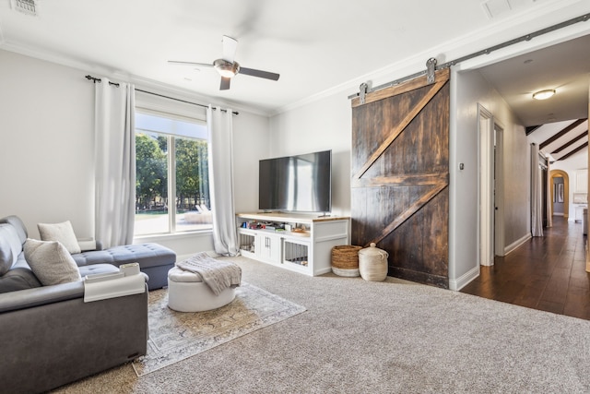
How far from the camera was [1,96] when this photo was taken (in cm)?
307

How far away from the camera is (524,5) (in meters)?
2.41

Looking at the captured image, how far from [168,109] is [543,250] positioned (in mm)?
7015

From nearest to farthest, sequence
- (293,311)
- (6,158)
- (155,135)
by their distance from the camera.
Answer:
(293,311) < (6,158) < (155,135)

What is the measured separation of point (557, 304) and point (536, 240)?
14.8 ft

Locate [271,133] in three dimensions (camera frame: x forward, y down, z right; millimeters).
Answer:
(5629, -1306, -483)

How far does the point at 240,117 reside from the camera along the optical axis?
5.23 metres

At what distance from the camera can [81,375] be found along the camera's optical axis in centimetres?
155

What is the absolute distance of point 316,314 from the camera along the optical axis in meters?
2.46

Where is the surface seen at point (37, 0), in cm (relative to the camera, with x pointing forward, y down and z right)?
(240, -172, -226)

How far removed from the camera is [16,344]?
1.35m

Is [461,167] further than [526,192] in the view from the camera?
No

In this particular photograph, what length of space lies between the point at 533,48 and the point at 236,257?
4.58 m

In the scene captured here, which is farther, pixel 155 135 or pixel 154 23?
pixel 155 135

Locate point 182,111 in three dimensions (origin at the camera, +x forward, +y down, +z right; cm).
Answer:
(454, -142, -185)

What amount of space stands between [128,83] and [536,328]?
5259 millimetres

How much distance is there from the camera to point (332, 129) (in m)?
4.46

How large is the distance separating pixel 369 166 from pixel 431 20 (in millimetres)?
1742

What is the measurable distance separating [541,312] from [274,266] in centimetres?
305

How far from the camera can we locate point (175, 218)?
446 centimetres

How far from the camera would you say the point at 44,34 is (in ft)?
9.55

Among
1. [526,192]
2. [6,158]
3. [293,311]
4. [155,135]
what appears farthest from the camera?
[526,192]

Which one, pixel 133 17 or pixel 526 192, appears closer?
pixel 133 17
